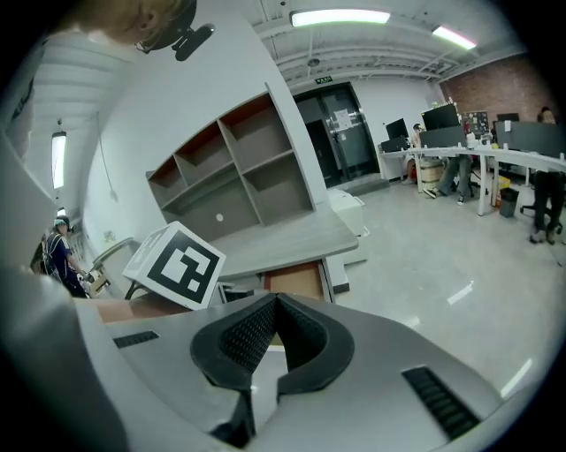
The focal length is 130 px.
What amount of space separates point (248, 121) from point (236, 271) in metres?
0.684

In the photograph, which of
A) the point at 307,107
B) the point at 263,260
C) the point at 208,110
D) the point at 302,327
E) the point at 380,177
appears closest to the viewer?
the point at 302,327

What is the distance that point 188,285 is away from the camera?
0.319ft

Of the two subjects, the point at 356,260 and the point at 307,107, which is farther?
the point at 307,107

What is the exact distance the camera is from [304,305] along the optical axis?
0.082 m

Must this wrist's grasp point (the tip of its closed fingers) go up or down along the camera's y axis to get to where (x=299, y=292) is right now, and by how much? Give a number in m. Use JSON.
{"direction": "down", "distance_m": 0.154}

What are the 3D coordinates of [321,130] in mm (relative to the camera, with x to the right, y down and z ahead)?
(911, -2211, 2631)

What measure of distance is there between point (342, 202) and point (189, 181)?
1107 mm

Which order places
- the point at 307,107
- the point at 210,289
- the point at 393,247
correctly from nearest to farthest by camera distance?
the point at 210,289
the point at 393,247
the point at 307,107

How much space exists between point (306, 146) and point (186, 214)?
86.6 centimetres

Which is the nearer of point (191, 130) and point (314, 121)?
point (191, 130)

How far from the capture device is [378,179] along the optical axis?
2.679 metres

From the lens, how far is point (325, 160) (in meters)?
2.912

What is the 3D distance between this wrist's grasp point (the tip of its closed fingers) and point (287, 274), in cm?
36.3

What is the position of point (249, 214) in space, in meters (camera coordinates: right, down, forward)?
(-0.185, -0.068, 0.756)

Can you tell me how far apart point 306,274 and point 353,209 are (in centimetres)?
73.9

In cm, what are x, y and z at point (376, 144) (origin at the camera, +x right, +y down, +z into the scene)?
(218.1, -189.3, 243.2)

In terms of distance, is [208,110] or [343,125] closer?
[208,110]

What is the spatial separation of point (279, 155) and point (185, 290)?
0.542 m

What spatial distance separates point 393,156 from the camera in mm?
2106

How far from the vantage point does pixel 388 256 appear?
100.6 centimetres

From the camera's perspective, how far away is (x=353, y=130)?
8.163 feet

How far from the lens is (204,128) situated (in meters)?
0.483

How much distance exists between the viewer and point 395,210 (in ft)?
5.234

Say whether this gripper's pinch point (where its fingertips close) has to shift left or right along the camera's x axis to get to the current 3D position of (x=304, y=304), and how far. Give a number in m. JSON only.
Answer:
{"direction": "right", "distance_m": 0.023}

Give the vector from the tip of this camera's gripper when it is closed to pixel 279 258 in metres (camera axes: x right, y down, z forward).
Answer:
(0.002, 0.032, 0.240)

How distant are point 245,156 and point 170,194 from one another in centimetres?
61.0
